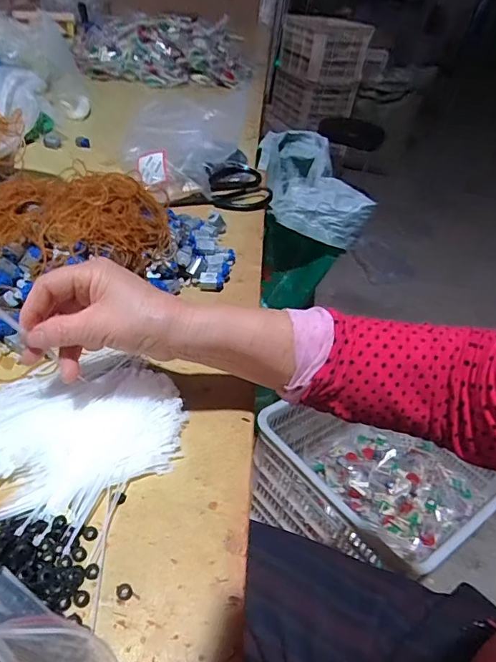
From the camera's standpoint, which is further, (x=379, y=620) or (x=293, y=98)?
(x=293, y=98)

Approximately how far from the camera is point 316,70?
234.2 cm

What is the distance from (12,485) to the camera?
12.33 inches

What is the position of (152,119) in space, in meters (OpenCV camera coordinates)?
(-0.152, -0.325, 0.751)

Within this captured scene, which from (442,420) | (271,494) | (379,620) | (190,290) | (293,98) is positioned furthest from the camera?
(293,98)

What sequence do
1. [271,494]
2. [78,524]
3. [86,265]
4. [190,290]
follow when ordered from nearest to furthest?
1. [78,524]
2. [86,265]
3. [190,290]
4. [271,494]

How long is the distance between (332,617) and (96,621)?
0.268m

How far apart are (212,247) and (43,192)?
201 millimetres

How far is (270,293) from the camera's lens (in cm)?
84.0

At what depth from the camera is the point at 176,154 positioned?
72.2 cm

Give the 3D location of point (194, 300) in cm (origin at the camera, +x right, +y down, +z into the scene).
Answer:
(-6.5, -3.4, 54.8)

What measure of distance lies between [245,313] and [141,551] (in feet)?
0.601

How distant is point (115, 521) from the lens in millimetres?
307

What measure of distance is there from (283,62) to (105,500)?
2721 millimetres

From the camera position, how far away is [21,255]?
472 mm

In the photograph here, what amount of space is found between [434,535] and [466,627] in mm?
688

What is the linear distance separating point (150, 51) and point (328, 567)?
1.403 meters

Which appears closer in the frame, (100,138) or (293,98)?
(100,138)

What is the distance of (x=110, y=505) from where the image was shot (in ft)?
1.033

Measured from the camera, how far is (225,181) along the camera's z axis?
2.514 feet

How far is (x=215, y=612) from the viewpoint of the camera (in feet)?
0.876

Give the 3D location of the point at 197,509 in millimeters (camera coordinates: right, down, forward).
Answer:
(-37, 131, 323)

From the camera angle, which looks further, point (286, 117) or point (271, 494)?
point (286, 117)
